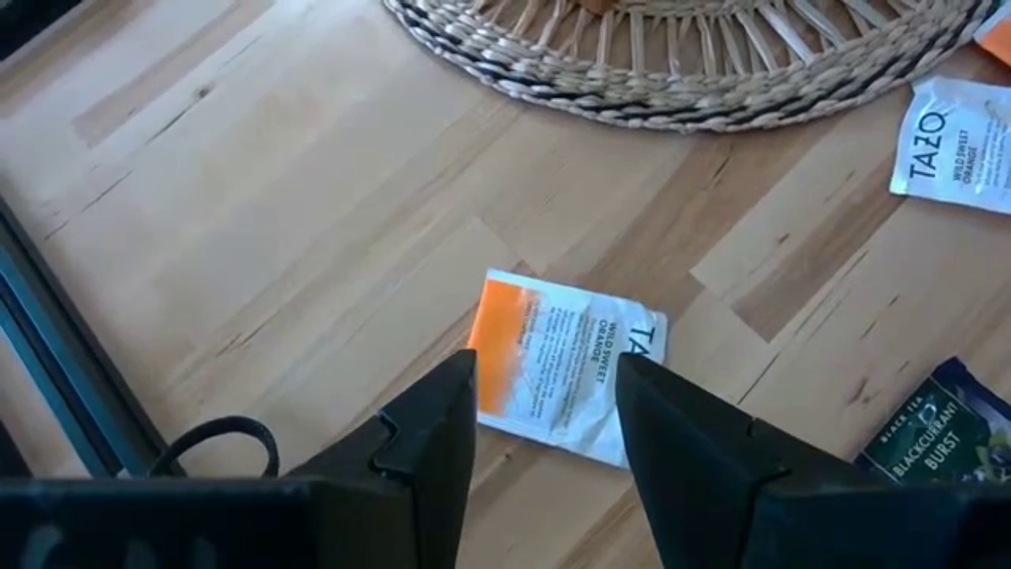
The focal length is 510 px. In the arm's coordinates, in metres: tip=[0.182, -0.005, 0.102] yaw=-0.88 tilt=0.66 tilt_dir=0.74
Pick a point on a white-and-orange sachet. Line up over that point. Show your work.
White-and-orange sachet: at (561, 372)
Going straight down, the gripper lands at: (544, 413)
Error right in the picture ~ 0.007 m
Error up in the picture ~ 0.016 m
Picture right, in the arm's axes = (cos(yaw), sin(yaw)) = (cos(-0.88), sin(-0.88)) = (0.637, -0.771)
Picture up, in the arm's axes = (-sin(yaw), cos(yaw)) = (0.771, 0.637)
Move = error right * picture right + error up * picture up = 0.007 * (0.637, -0.771) + 0.016 * (0.771, 0.637) = (0.017, 0.005) m
New position = tip + move = (0.182, -0.005) + (0.017, 0.005) = (0.199, 0.000) m
Length of the move = sqrt(0.017**2 + 0.005**2) = 0.018 m
Lined up to begin with (within 0.02 m)? 0.018 < 0.02, so yes
